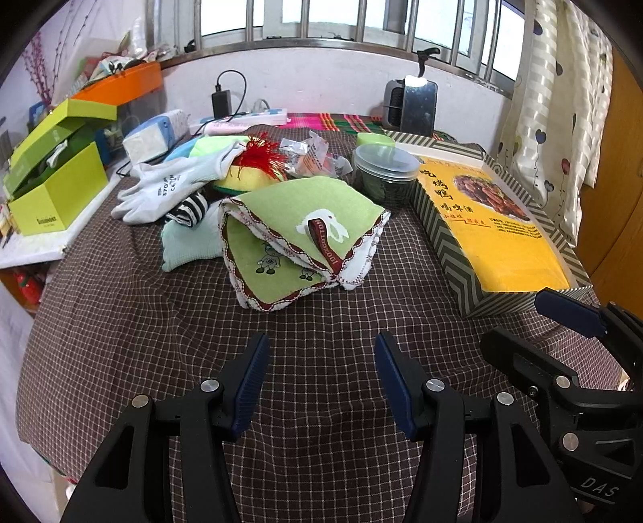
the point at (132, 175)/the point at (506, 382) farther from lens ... The point at (132, 175)
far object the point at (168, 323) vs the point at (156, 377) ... The point at (168, 323)
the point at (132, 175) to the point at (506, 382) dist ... 44.8 cm
